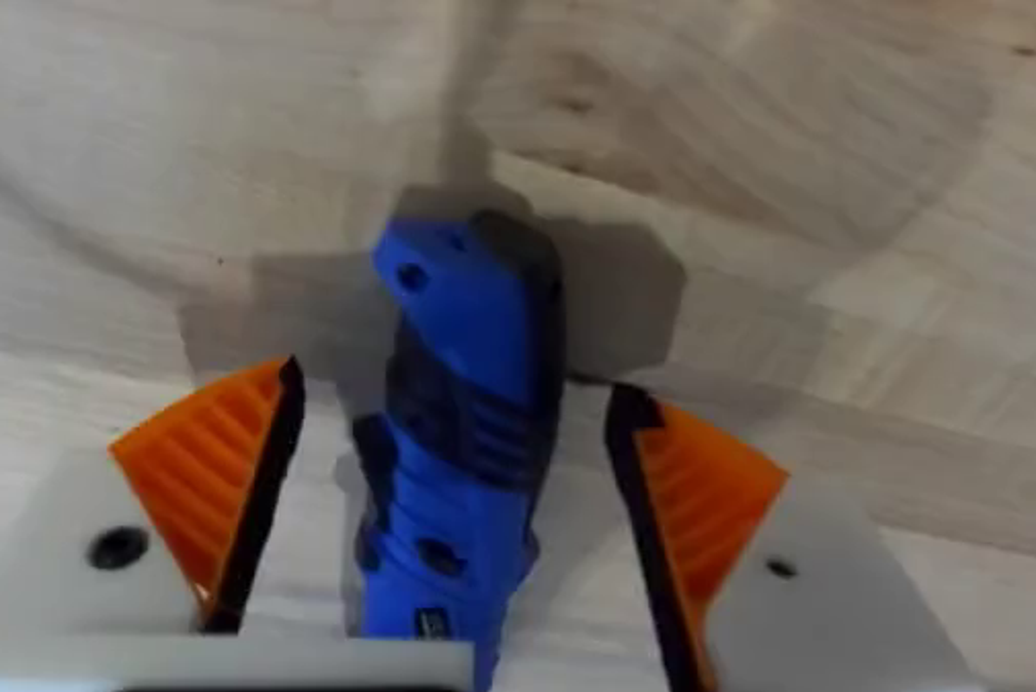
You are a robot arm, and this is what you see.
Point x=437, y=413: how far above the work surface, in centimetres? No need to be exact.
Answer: approximately 5 centimeters
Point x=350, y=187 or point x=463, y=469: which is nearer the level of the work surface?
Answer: point x=350, y=187
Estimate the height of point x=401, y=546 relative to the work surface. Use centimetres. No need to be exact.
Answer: approximately 4 centimeters
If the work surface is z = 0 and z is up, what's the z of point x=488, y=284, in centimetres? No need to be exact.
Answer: approximately 5 centimeters
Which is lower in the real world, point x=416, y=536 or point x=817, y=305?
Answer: point x=817, y=305
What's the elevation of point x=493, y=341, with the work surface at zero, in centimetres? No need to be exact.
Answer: approximately 5 centimeters
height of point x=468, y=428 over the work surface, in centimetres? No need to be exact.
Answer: approximately 5 centimeters
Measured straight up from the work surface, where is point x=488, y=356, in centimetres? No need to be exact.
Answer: approximately 5 centimeters
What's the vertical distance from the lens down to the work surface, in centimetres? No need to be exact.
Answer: approximately 17 centimeters
